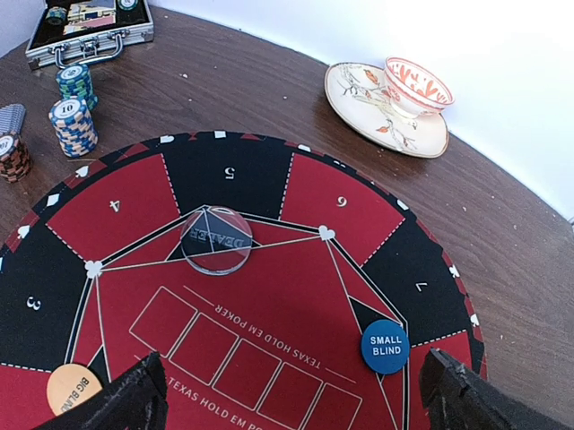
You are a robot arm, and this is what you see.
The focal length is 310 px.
- Which one is farther, camera-wise: the mat at (224, 175) or the point at (379, 342)?
(A) the point at (379, 342) (B) the mat at (224, 175)
- B
- Is it the dealer disc at (215, 238) or the point at (544, 232) that's farther from the camera?
(A) the dealer disc at (215, 238) (B) the point at (544, 232)
- B
- How far back from the lens is the point at (349, 345)?
(A) 0.983 metres (B) 0.374 metres (C) 0.606 metres (D) 0.231 metres
- D
- how far is the point at (512, 62) from the point at (498, 21) in real life
(A) 0.070 metres (B) 0.049 metres
- A
- How much farther from the viewer is the blue disc at (385, 346) than the orange disc at (73, 387)?
(A) 0.174 metres (B) 0.078 metres (C) 0.116 metres (D) 0.259 metres
- B
